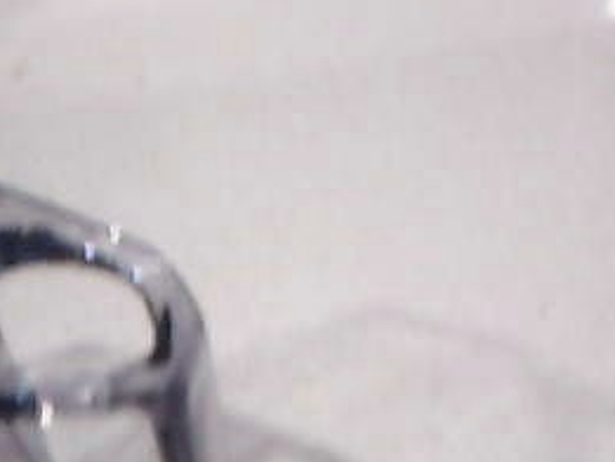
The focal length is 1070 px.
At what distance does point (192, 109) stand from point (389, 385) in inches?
5.29

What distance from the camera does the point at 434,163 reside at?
0.288m

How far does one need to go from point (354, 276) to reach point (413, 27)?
4.69 inches

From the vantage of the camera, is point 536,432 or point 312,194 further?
point 312,194

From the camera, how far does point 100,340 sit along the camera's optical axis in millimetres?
251

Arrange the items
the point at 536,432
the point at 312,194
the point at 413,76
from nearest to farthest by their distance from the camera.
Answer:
1. the point at 536,432
2. the point at 312,194
3. the point at 413,76

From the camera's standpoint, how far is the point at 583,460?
0.203 m

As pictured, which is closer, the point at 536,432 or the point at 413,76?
the point at 536,432

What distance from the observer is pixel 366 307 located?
24.7 cm

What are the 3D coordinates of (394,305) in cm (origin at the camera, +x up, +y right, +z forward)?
(-1.7, 2.0, 24.6)

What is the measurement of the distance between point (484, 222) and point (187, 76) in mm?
124

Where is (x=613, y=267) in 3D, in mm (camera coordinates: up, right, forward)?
(-8, 69, 246)

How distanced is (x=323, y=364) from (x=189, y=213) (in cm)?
7.2

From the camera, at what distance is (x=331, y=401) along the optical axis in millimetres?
224

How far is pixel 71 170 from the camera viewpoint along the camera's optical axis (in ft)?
1.023

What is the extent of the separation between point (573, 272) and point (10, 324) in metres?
0.135

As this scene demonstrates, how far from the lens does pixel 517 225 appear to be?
0.861 ft

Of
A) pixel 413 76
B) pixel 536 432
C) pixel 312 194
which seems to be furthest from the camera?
pixel 413 76

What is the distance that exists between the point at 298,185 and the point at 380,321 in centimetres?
6.1

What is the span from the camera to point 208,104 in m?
0.329

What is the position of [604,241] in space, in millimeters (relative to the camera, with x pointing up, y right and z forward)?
(-3, 69, 253)

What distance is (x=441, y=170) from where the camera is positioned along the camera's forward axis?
0.285 m
